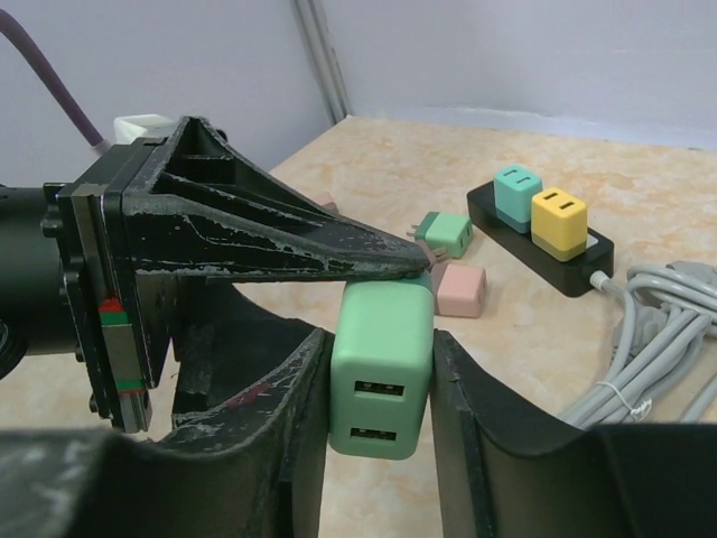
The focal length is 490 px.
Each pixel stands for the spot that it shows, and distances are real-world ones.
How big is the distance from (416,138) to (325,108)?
227mm

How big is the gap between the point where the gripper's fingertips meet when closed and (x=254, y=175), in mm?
76

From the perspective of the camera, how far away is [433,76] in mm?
690

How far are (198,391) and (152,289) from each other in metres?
0.038

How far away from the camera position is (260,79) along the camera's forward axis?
0.733m

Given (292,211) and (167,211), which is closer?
(167,211)

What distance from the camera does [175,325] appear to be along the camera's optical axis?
179mm

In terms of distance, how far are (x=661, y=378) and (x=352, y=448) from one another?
0.248 meters

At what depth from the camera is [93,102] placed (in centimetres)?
58.2

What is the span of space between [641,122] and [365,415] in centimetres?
56.5

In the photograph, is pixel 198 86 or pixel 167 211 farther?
pixel 198 86

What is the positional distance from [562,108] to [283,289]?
412 millimetres

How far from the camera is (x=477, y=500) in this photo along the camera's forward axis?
0.066m

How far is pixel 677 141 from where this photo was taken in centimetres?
50.8

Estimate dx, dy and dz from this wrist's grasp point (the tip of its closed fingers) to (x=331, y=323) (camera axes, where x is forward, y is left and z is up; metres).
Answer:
(0.293, 0.032, -0.028)

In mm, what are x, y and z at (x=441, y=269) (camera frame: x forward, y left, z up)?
(414, -73, 0)

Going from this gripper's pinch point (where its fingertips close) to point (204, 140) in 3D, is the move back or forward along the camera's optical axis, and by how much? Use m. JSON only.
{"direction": "forward", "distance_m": 0.046}

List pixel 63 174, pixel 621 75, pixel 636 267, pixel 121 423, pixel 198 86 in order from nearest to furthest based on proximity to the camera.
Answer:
1. pixel 121 423
2. pixel 636 267
3. pixel 621 75
4. pixel 63 174
5. pixel 198 86

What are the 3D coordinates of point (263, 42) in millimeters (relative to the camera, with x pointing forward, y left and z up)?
(723, 137, 332)

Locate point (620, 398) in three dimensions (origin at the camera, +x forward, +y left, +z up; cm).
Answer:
(26.7, -15.2, -7.5)

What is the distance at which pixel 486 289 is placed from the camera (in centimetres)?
41.6

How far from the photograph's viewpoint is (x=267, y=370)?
16.8 cm

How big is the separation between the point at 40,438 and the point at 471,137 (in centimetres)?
65.9

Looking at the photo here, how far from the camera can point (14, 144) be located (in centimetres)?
53.7

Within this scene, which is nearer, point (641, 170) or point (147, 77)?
point (641, 170)

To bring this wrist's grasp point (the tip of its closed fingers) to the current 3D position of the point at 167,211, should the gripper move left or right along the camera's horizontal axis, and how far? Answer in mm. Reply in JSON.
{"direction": "left", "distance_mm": 55}

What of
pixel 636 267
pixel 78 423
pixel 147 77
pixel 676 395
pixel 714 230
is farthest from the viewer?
pixel 147 77
